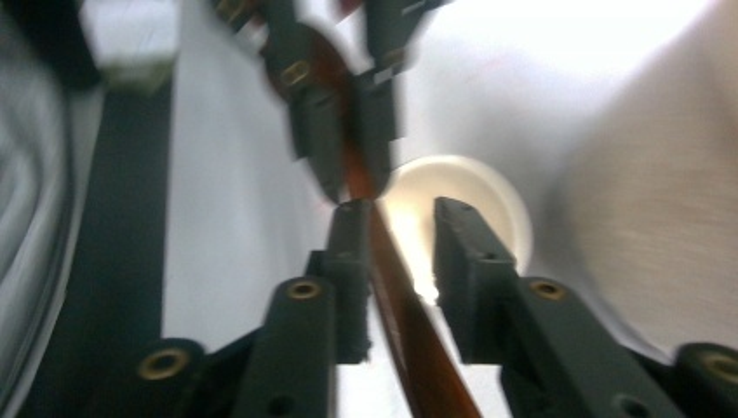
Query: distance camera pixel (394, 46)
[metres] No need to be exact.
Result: 0.12 m
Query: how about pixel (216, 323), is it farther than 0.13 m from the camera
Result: yes
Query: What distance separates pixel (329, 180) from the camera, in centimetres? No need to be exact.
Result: 13 cm
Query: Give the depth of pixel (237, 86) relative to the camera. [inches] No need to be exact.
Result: 10 in
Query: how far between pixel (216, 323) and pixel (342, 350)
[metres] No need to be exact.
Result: 0.14 m
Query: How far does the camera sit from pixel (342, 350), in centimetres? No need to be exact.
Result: 7 cm
